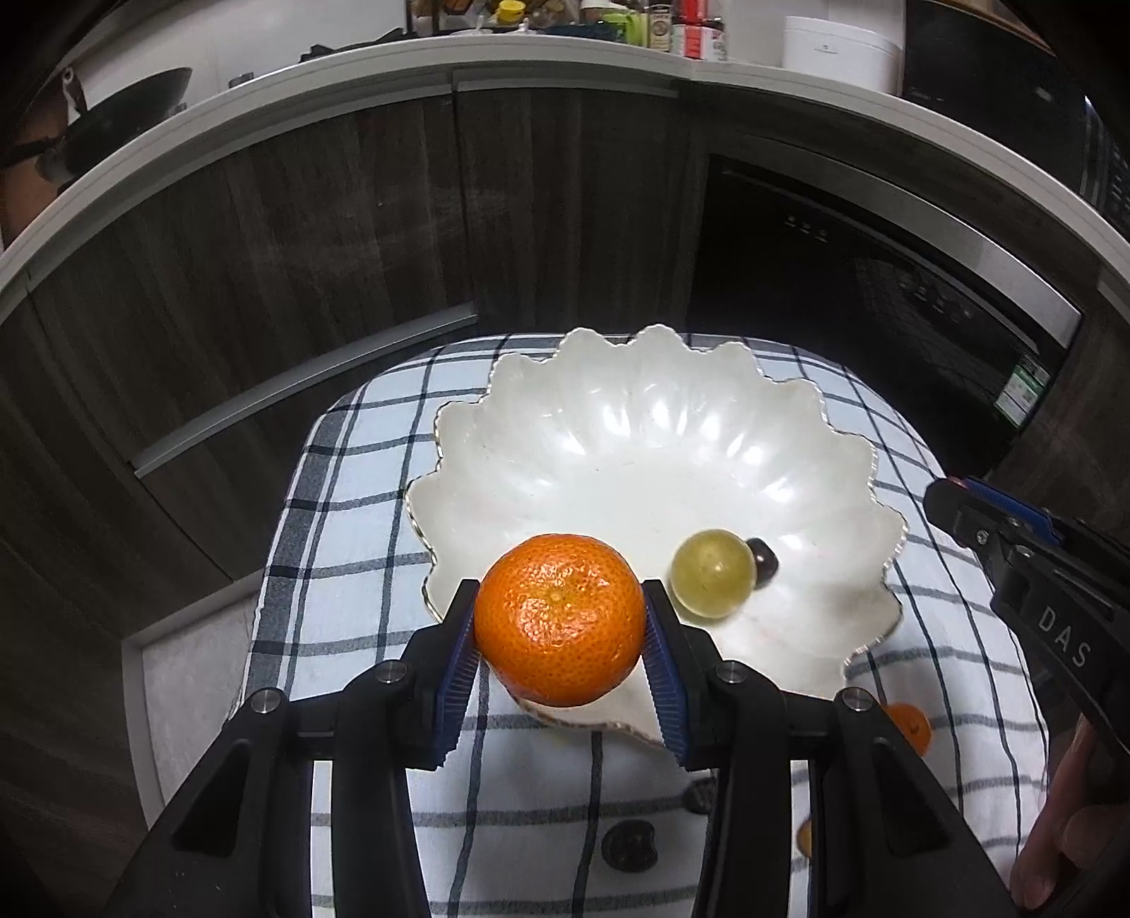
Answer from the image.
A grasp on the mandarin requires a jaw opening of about 4.0 cm.
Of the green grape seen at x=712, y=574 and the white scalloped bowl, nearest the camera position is the green grape.
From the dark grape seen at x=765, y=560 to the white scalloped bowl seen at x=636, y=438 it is 13.2 cm.
